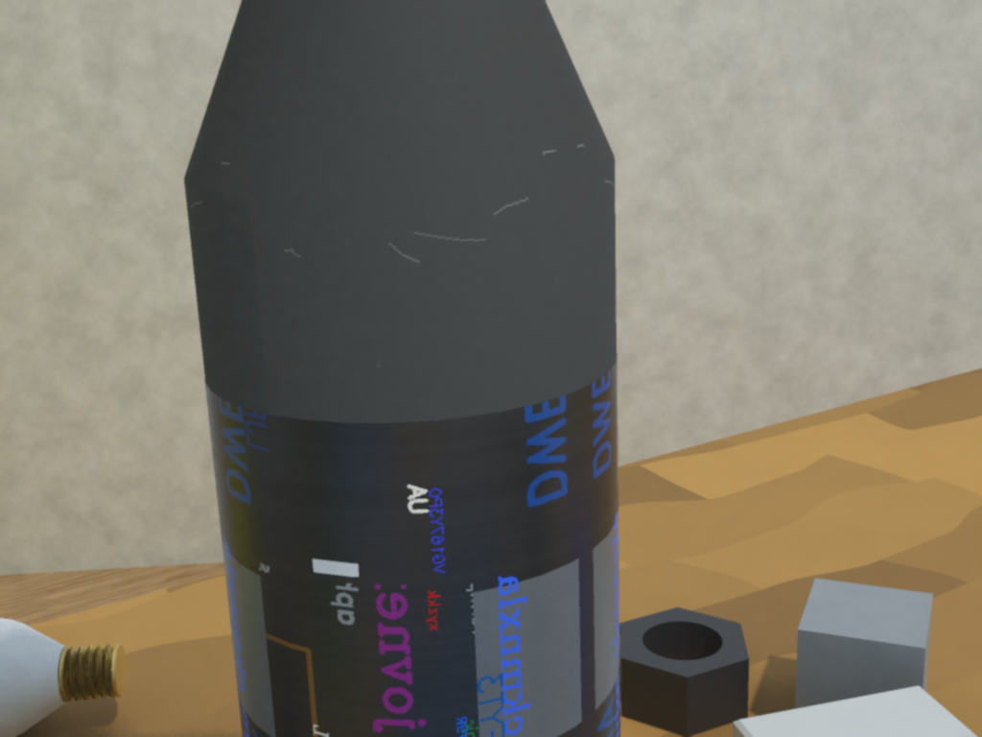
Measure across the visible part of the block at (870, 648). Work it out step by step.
True span ≈ 3.6 cm
Endpoints: (797, 643), (928, 652)
Span in pixels = √((928 - 797)² + (652 - 643)²) = 131 px
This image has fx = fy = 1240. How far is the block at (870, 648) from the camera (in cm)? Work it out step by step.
Depth = focal length × true span / span in pixels = 1240 × 3.6 / 131 = 34.1 cm
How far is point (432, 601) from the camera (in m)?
0.205
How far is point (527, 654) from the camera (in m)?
0.213
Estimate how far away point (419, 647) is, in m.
0.207
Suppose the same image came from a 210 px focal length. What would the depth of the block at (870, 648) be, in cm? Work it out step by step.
Depth = focal length × true span / span in pixels = 210 × 3.6 / 131 = 5.8 cm
